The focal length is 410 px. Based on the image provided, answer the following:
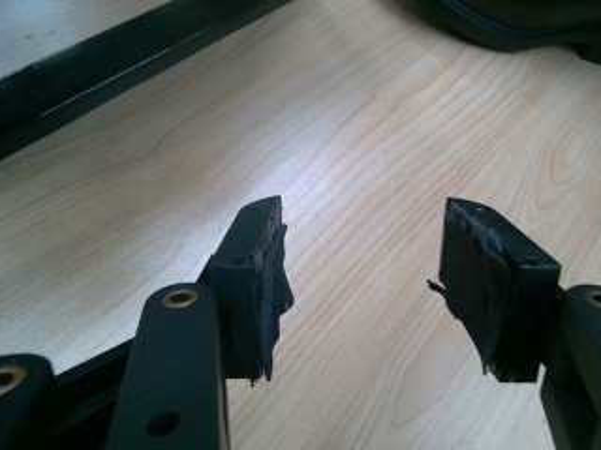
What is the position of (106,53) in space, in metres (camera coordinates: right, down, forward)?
(-0.100, -0.089, 0.216)

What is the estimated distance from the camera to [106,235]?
7.46 inches

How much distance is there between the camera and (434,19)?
0.32m

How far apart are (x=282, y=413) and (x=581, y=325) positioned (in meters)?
0.14

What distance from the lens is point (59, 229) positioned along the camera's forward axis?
18.5cm

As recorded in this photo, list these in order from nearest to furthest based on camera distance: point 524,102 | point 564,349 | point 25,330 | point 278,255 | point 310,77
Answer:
point 564,349
point 278,255
point 25,330
point 310,77
point 524,102

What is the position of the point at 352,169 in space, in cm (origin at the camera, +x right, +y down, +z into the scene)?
(3.1, -3.2, 23.8)

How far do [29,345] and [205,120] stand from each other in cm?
13.3

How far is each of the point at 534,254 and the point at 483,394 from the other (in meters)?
0.16

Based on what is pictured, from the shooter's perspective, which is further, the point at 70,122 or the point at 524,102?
the point at 524,102

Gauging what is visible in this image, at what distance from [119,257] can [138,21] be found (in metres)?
0.13

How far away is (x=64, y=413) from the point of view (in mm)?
65

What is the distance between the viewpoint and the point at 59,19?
0.752 ft

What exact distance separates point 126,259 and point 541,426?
22.3 cm

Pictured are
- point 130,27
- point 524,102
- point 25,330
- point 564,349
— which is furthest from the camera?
point 524,102

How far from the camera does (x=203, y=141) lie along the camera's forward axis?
8.71 inches

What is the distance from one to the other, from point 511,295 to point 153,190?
17.4cm

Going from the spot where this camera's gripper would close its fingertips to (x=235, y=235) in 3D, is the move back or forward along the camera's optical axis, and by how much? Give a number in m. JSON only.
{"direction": "back", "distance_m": 0.022}

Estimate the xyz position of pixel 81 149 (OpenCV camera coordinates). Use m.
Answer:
(-0.106, -0.037, 0.203)

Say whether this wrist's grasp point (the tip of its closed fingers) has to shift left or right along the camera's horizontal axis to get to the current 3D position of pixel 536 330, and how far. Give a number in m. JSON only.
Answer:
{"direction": "right", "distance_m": 0.029}

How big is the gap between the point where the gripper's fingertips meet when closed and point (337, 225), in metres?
0.11

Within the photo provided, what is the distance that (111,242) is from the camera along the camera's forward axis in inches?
7.43

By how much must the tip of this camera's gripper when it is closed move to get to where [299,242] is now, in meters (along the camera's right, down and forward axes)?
(-0.016, 0.007, 0.100)

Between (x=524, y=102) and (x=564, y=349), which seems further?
(x=524, y=102)

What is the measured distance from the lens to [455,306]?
9.8 centimetres

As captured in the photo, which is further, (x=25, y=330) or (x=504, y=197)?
(x=504, y=197)

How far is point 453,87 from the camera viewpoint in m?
0.29
